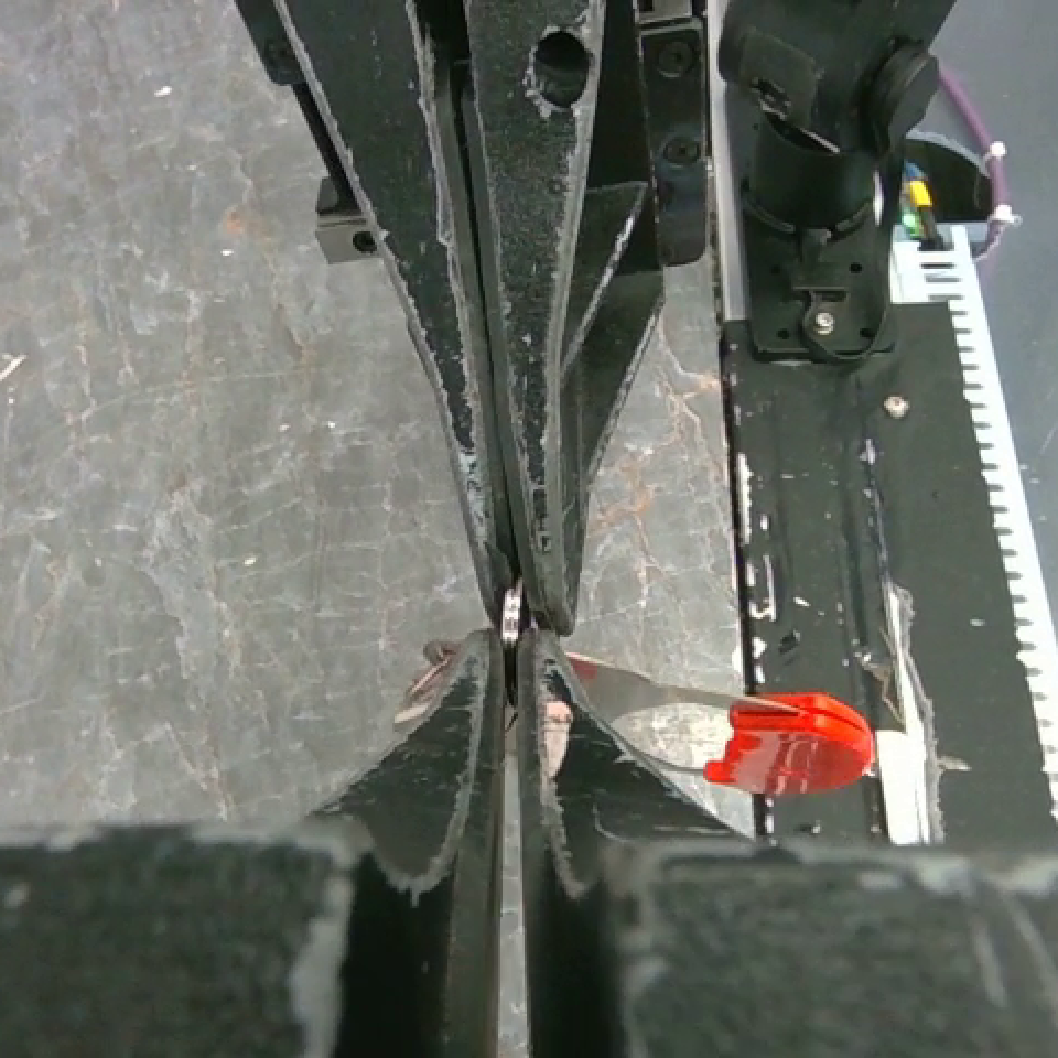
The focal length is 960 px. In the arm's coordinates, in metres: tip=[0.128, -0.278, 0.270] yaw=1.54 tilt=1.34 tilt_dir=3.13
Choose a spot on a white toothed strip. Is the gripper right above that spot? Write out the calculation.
White toothed strip: at (933, 274)
Going straight down, the gripper lands at: (511, 650)
Offset right in the picture ≈ 0.188 m
Offset up in the picture ≈ 0.282 m
Picture right, in the arm's axes = (cos(yaw), sin(yaw)) = (cos(1.54), sin(1.54)) = (0.031, 1.000)
Picture up, in the arm's axes = (-sin(yaw), cos(yaw)) = (-1.000, 0.031)
Move = offset right × picture right + offset up × picture up = 0.188 × (0.031, 1.000) + 0.282 × (-1.000, 0.031) = (-0.276, 0.197) m
New position = tip + move = (0.128, -0.278) + (-0.276, 0.197) = (-0.148, -0.081) m
Length of the move = √((-0.276)² + 0.197²) = 0.339 m
Lined up (within 0.02 m)? 0.339 ≥ 0.02, so no
